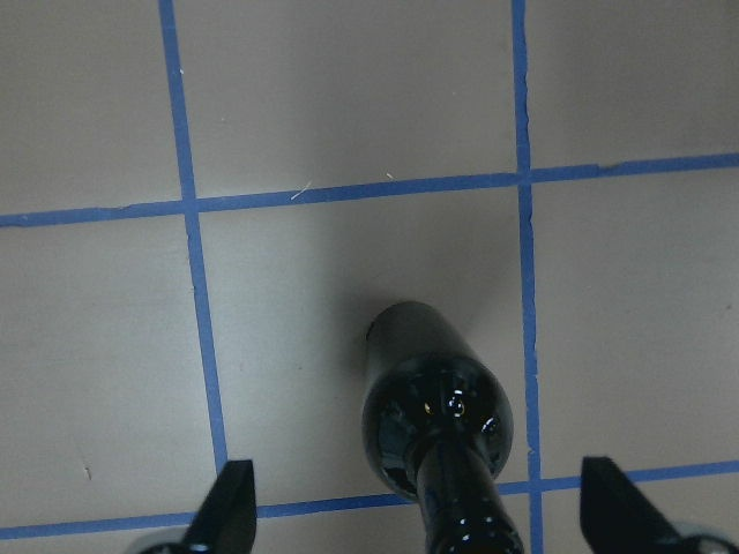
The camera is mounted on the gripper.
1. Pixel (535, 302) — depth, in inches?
The camera is 16 in from pixel (535, 302).
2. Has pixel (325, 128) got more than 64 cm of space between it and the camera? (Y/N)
N
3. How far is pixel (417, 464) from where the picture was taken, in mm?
The depth is 217 mm.
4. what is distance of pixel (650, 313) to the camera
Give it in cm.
40 cm.
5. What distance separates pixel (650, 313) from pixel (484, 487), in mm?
Somewhere around 277 mm.
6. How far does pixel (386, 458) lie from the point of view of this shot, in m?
Looks like 0.24 m.
